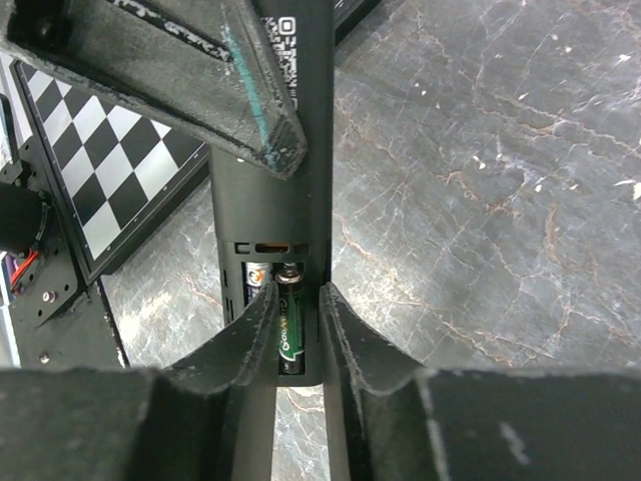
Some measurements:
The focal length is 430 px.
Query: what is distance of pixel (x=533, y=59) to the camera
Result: 24.3cm
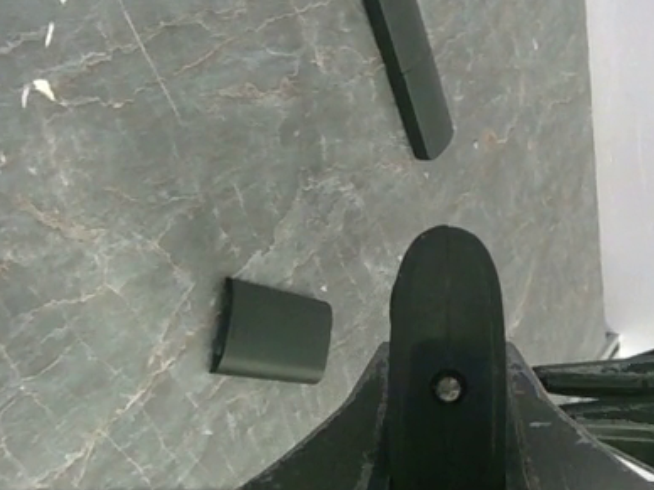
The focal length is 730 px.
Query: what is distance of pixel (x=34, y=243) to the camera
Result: 24.8cm
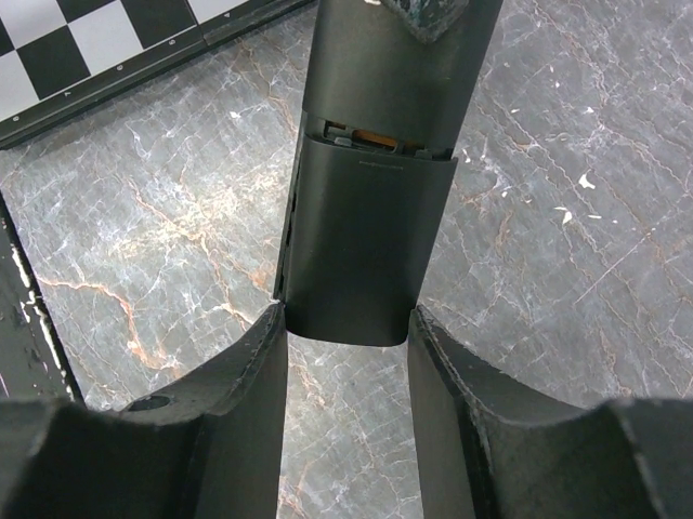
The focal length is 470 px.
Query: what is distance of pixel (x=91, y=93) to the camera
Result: 28.5cm
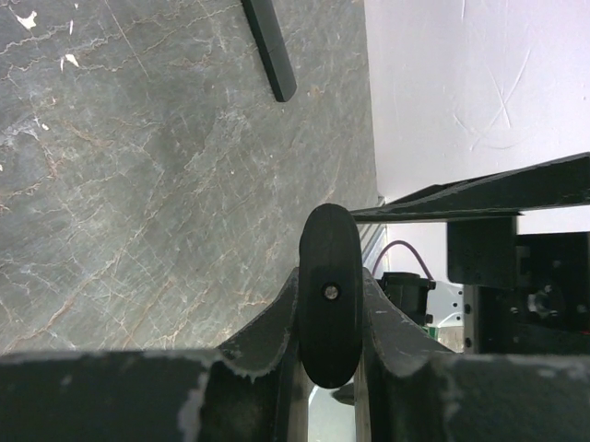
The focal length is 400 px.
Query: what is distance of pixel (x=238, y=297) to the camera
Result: 39.2cm
